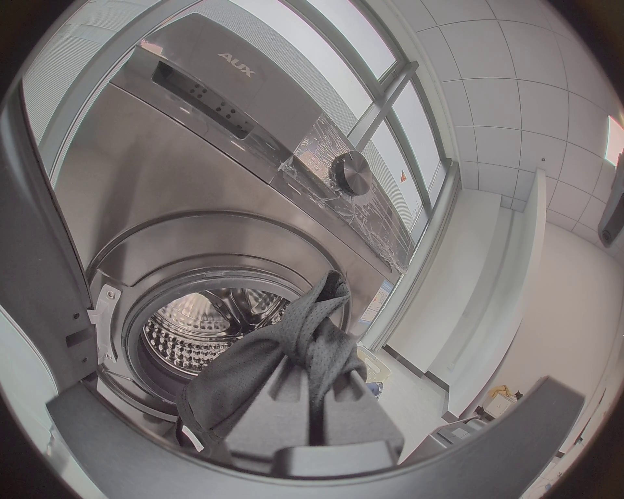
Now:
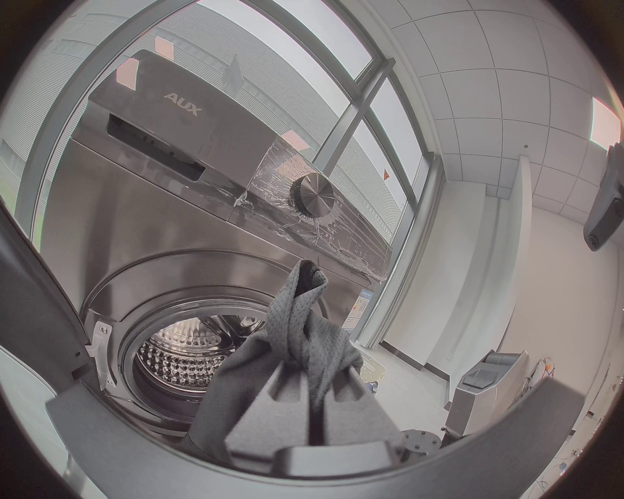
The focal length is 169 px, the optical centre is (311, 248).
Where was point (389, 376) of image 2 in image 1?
[391, 380]
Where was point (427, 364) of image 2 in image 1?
[428, 373]
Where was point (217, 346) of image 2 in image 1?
[225, 332]
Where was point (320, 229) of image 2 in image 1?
[356, 209]
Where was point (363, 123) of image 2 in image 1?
[384, 124]
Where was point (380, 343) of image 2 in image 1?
[383, 347]
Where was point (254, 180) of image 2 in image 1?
[301, 147]
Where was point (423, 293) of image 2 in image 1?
[431, 299]
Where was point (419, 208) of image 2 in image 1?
[434, 213]
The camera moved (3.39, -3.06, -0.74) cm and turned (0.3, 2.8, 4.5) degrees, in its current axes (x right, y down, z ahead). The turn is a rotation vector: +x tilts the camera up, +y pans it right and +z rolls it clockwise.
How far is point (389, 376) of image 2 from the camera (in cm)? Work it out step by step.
Same point in image 1: (391, 380)
Lens distortion: too large to triangulate
Depth by eye: about 133.8 cm
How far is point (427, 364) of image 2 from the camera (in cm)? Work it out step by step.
Same point in image 1: (428, 373)
Lens distortion: too large to triangulate
Depth by eye: about 178.5 cm
